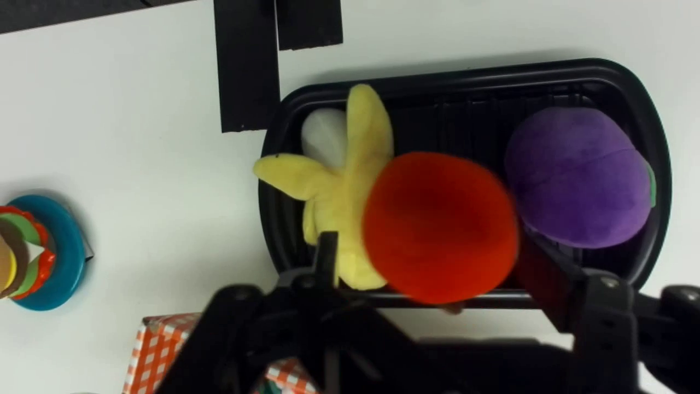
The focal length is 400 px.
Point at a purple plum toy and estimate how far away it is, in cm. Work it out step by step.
Location: (579, 175)
Endpoints: (578, 107), (578, 247)
Size in pixels = 247 - 107 = 140 px
Real size: about 7.1 cm
Distance = focal length * real size / size in pixels = 400 * 7.1 / 140 = 20.3 cm
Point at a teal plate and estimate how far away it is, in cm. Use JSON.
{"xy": [66, 258], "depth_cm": 33.5}
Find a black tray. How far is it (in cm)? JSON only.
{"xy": [454, 80], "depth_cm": 25.6}
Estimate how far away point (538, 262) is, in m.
0.149
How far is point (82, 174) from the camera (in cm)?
33.9
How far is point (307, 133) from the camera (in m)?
0.274
